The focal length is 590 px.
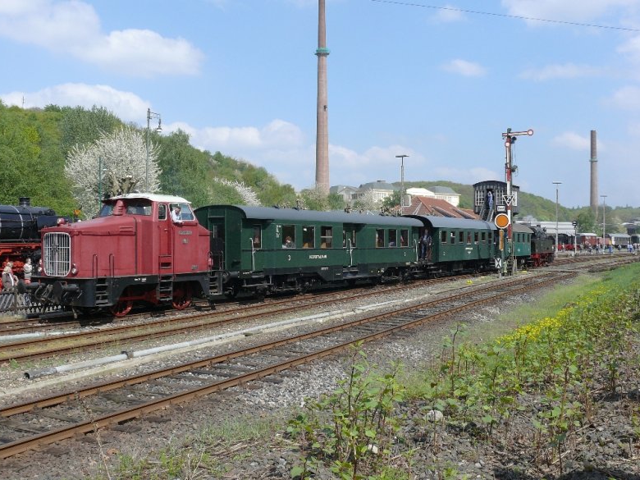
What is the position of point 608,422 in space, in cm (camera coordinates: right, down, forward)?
(354, 224, 726)

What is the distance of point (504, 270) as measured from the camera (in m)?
33.4

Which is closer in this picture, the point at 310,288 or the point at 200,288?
the point at 200,288

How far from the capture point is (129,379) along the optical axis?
9.35 meters

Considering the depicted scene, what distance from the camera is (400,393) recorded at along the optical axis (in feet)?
21.4

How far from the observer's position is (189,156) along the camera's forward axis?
2664 inches

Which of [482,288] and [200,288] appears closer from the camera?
[200,288]

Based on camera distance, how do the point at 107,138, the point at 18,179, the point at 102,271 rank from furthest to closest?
the point at 107,138 > the point at 18,179 > the point at 102,271

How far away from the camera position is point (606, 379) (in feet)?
30.1

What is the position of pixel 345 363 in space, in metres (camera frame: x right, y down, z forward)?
(0.47, 2.32, 11.14)

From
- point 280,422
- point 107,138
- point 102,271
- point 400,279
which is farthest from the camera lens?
point 107,138

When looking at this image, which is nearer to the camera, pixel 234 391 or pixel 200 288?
pixel 234 391

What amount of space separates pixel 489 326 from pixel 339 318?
4.18 meters

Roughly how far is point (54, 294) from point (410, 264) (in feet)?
58.1

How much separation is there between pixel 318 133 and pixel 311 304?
193 feet

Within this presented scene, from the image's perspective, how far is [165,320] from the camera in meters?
15.8

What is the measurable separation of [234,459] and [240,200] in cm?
6726

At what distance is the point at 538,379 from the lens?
9113 millimetres

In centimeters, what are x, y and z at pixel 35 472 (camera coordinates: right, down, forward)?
(-289, 236, 598)

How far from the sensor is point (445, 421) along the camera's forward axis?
7360mm

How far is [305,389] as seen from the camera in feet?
31.0

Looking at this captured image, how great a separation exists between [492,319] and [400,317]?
289 cm

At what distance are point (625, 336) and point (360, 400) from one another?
26.9ft
